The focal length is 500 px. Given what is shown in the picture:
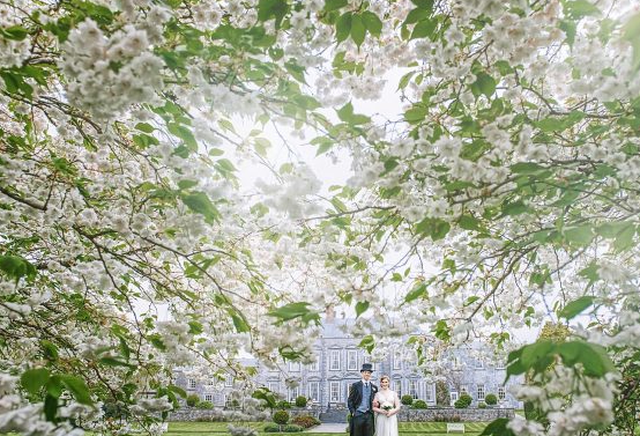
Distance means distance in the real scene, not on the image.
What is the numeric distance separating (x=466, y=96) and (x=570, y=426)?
121 centimetres

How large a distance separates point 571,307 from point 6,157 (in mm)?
2144

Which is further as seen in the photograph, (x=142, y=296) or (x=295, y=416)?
(x=295, y=416)

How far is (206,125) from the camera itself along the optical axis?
75.6 inches

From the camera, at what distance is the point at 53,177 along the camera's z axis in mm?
2136

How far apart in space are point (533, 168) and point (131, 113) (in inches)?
69.7

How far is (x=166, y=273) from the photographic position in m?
2.75

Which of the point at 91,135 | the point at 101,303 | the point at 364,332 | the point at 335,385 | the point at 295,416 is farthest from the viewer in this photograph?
the point at 335,385

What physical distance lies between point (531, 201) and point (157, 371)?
1796mm

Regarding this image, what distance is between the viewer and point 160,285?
2087 mm

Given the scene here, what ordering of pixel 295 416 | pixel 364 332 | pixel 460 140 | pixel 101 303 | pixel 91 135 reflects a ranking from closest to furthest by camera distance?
pixel 460 140, pixel 364 332, pixel 91 135, pixel 101 303, pixel 295 416

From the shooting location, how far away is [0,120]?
11.8 feet

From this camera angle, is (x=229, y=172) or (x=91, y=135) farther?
(x=91, y=135)

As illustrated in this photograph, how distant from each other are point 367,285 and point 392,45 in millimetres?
1120

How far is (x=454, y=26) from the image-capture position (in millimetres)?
1771

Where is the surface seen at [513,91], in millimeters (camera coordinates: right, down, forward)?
(767, -498, 1924)

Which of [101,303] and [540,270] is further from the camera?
[101,303]

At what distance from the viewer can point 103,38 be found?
140cm

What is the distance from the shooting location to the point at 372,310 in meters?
2.03

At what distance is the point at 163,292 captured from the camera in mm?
2470

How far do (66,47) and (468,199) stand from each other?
1274mm

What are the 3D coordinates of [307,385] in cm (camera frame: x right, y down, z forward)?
(-86, 1256, 3683)

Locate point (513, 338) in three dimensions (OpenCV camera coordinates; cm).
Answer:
(135, 84, 331)
